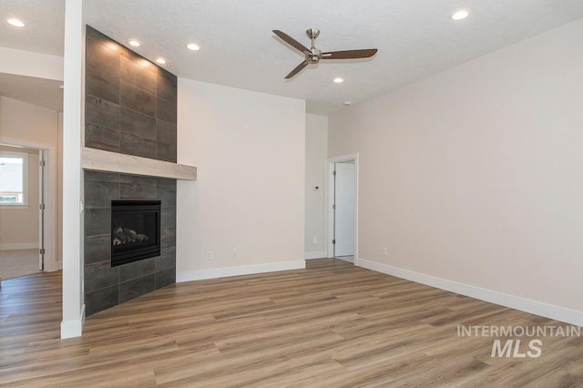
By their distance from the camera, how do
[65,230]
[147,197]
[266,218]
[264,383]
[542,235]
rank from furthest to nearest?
[266,218]
[147,197]
[542,235]
[65,230]
[264,383]

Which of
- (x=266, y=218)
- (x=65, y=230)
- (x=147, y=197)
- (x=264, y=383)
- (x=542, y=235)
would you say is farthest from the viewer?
(x=266, y=218)

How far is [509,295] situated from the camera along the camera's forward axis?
12.0ft

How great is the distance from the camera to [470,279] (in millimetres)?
4105

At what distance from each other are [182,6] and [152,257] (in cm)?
309

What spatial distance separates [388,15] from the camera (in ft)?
10.2

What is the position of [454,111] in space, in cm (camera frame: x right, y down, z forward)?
(224, -114, 434)

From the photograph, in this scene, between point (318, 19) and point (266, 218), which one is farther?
point (266, 218)

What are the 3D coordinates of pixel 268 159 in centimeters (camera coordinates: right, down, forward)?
(-41, -60, 554)

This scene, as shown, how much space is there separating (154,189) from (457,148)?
13.7 feet

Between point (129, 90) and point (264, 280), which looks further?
point (264, 280)

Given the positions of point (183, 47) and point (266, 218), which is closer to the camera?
point (183, 47)

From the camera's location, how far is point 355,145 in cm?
612

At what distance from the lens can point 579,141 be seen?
123 inches

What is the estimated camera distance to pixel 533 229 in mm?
3457

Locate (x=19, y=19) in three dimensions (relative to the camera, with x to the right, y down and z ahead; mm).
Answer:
(-2833, -1818, 3285)

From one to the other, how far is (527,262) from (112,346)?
427 cm

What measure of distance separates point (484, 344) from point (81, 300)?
3.81 metres

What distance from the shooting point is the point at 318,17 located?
10.3 feet

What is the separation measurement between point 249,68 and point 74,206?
2.81 m

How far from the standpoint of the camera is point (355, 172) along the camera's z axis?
6.10 meters

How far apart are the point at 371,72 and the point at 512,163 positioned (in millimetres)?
2158

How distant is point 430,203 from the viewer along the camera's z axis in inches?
184
